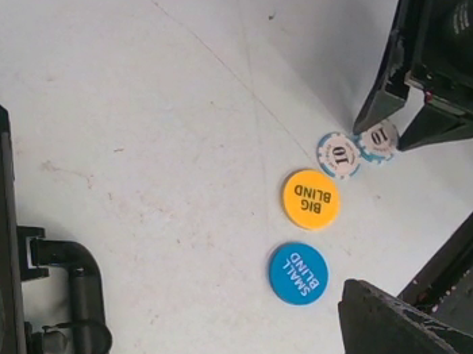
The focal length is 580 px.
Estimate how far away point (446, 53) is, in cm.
40.9
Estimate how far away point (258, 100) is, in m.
0.492
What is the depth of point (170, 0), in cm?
48.9
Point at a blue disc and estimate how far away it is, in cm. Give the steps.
Position in the image: (297, 268)
Edge pixels: (298, 243), (298, 304)
Apparent span = 304 - 243 = 61 px
Actual span ≈ 4.9 cm
Depth = focal length · actual span / apparent span = 580 · 4.9 / 61 = 46.6 cm
